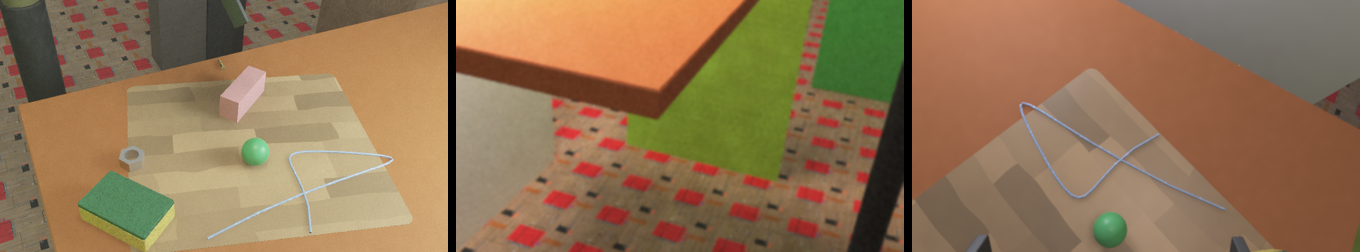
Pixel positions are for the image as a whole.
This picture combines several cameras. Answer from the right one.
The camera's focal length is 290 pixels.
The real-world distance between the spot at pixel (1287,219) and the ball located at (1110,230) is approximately 24 cm.
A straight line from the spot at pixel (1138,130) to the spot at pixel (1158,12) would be 46 cm long.
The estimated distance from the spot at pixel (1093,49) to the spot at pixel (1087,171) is 19 cm.
